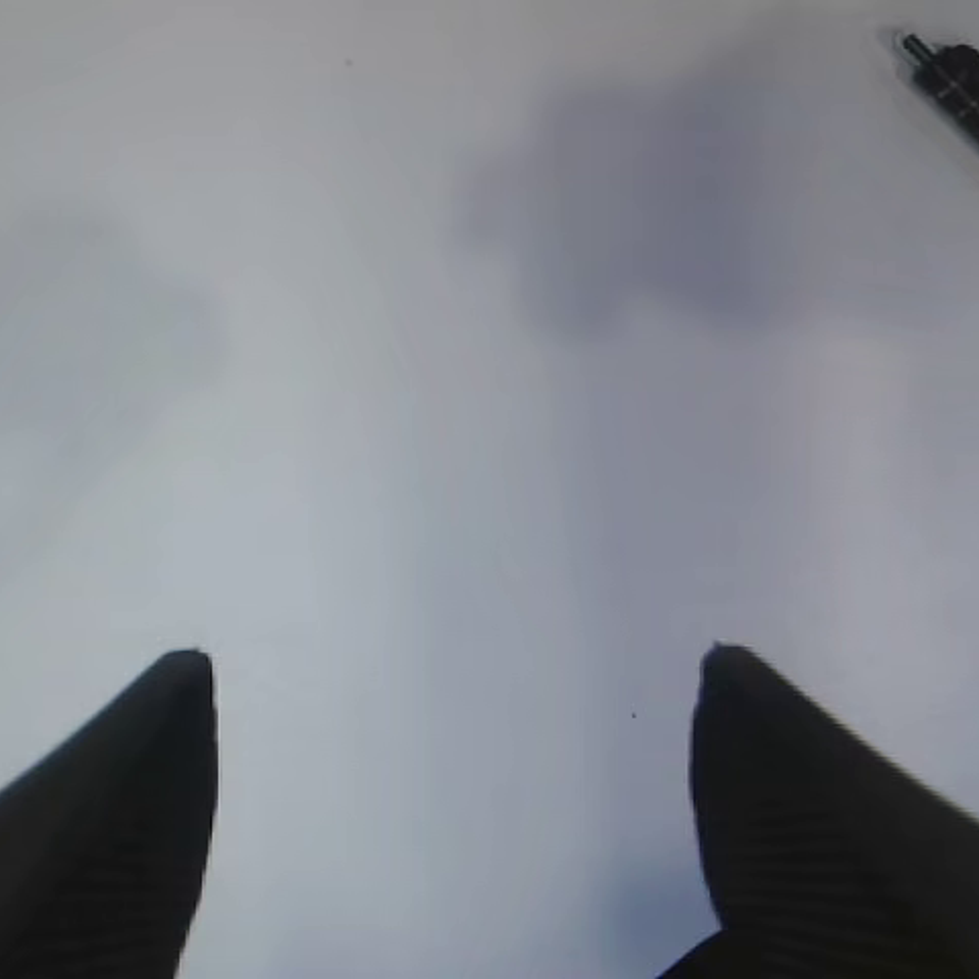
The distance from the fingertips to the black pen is 24.3 centimeters.
